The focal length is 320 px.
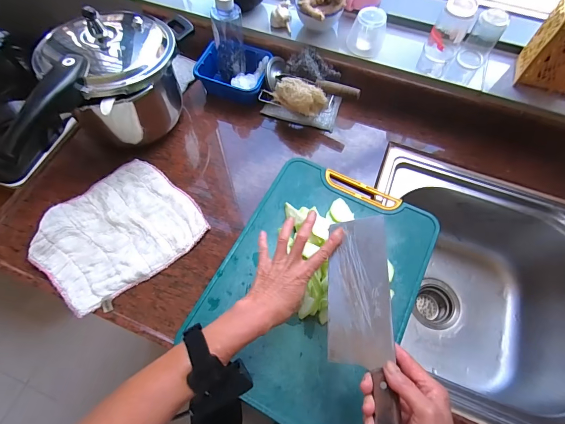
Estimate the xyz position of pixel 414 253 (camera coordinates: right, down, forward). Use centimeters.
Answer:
(22.2, 6.9, 53.7)

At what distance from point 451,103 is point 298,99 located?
294 millimetres

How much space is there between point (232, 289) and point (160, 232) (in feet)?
0.534

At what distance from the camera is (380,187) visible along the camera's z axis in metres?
0.608

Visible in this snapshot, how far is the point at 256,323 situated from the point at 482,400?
38.1cm

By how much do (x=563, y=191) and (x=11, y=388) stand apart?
7.437 ft

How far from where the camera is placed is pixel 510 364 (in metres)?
0.646

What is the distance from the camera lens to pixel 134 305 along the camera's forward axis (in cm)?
50.8

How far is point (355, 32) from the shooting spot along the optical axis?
62.9cm

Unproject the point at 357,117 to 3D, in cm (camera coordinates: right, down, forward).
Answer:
(16.1, -20.2, 68.5)

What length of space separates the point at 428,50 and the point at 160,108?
1.784 feet

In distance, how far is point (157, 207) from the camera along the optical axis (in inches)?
22.60

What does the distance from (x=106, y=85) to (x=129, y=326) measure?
1.265 ft

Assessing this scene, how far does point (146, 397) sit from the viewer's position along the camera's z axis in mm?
300

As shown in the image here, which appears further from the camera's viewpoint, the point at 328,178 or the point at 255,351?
the point at 328,178

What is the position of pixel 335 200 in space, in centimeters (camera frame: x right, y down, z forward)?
(9.5, -2.0, 56.8)

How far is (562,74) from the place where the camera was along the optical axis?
0.563 m

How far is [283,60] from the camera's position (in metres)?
0.674

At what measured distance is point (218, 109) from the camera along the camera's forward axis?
69.8 centimetres

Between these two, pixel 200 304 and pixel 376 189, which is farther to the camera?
pixel 376 189

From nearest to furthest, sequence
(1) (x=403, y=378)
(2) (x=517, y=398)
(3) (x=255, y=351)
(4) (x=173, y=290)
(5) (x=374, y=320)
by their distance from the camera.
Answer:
(1) (x=403, y=378), (5) (x=374, y=320), (3) (x=255, y=351), (4) (x=173, y=290), (2) (x=517, y=398)

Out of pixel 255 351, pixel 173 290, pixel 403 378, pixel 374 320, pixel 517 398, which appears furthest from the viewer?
pixel 517 398
